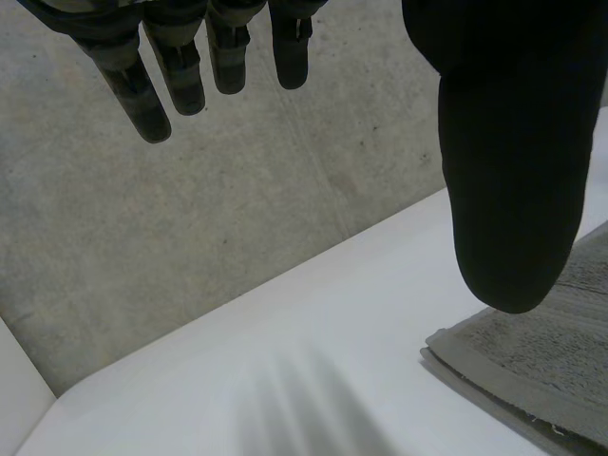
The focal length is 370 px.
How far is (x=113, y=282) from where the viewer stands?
62.2 centimetres

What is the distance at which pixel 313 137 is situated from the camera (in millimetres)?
681

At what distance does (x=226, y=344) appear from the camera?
0.492 m

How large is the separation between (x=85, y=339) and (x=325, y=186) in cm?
49.1

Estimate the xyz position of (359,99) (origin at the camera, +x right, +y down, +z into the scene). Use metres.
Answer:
(0.102, -0.247, 0.695)

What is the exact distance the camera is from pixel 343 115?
0.691m

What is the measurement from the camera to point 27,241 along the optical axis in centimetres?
58.5

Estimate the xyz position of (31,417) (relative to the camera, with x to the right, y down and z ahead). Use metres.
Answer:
(-0.393, 0.269, 0.532)

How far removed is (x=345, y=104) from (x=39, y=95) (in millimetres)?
500

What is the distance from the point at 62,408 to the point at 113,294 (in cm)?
17.8

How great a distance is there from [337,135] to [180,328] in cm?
44.7

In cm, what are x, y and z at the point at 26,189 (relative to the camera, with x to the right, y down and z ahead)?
(-43.6, -6.5, 57.8)

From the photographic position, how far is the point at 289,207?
683mm

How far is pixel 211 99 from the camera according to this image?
0.631 m

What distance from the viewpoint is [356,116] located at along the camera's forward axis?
2.289 ft

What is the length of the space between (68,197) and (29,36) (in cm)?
24.6

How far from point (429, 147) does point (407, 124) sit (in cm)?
6.7

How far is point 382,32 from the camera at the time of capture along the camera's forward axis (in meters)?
0.692
